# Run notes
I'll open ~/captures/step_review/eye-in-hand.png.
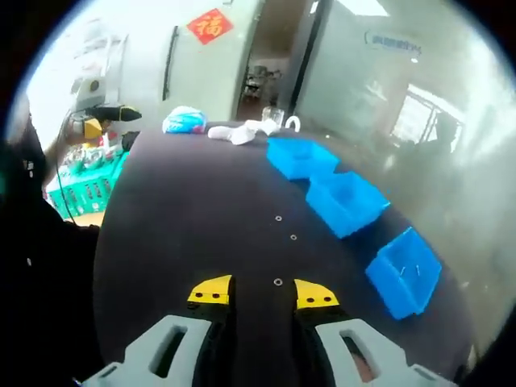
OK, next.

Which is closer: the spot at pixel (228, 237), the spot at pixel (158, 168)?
The spot at pixel (228, 237).
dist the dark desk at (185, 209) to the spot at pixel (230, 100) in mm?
1576 millimetres.
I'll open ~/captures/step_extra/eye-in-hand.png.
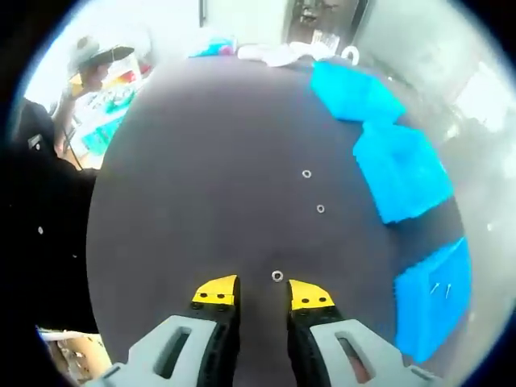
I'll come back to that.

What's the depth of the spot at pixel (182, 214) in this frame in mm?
150 millimetres.
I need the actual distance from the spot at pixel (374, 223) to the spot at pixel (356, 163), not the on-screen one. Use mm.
81 millimetres.
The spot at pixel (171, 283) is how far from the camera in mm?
123 millimetres.
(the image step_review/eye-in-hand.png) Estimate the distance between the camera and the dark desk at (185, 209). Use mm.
240 millimetres.
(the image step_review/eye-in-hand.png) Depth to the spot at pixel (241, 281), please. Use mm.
179 millimetres.
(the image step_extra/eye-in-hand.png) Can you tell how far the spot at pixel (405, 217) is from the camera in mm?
134 millimetres.
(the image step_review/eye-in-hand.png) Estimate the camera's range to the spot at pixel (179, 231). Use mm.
208 millimetres.
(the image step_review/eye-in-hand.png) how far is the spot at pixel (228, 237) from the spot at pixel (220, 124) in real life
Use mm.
520 millimetres.
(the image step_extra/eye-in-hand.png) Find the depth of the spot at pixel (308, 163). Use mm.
188 millimetres.
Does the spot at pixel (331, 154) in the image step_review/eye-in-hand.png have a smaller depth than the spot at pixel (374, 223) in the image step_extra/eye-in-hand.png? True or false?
False.
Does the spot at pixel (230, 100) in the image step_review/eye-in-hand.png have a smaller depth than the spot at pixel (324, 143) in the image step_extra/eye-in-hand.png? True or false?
False.
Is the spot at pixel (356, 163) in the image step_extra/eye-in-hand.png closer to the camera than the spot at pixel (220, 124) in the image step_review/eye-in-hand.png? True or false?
True.
